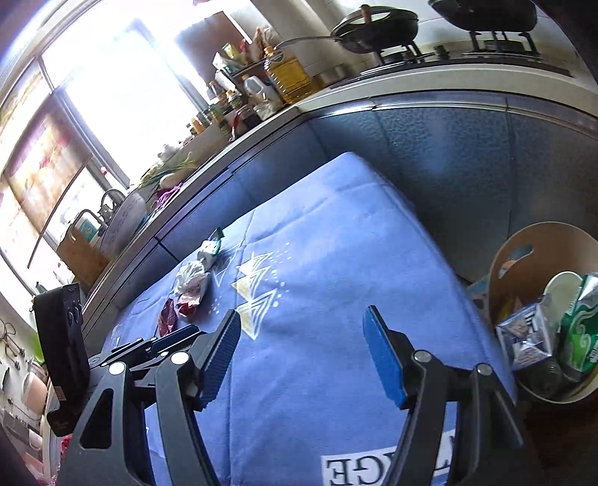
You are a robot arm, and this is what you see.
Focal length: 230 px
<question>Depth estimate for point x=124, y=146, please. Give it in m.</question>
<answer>About 1.006 m.</answer>
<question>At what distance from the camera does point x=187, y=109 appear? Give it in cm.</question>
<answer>About 106.8 cm.</answer>
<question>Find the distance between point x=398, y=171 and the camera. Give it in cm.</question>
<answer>About 64.1 cm.</answer>
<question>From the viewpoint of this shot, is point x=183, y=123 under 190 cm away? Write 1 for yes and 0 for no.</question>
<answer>1</answer>
